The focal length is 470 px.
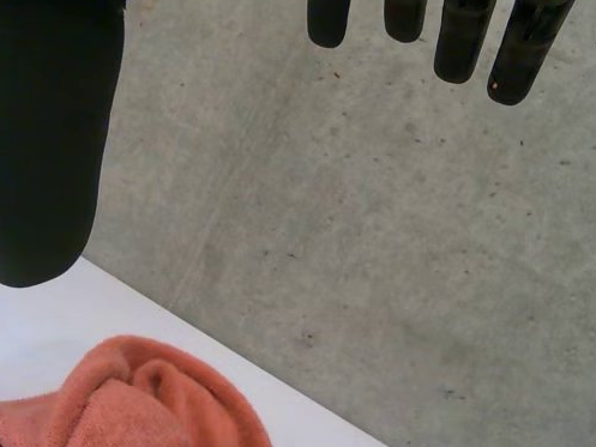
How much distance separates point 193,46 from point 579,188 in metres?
0.577

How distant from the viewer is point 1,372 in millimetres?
443

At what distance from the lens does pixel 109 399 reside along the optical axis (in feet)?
1.080

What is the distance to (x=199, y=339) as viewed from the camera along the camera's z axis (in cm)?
69.1

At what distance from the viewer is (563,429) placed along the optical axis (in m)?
0.598

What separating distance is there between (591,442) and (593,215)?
0.944 feet

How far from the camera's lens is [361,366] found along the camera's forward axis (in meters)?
0.661

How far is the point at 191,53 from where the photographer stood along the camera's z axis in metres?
0.714

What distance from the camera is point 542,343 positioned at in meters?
0.602

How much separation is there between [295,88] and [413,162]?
0.198 m

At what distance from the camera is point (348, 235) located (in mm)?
660

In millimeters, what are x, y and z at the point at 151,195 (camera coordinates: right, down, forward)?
(-226, -43, 736)

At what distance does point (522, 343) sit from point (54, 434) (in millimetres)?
538

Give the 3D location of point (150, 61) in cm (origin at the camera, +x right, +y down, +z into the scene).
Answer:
(-22.9, -25.2, 73.1)

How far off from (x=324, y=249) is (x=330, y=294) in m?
0.063

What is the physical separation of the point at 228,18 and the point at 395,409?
0.611m

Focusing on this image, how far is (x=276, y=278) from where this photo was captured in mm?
688

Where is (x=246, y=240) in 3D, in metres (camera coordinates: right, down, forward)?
(-0.075, 0.024, 0.698)
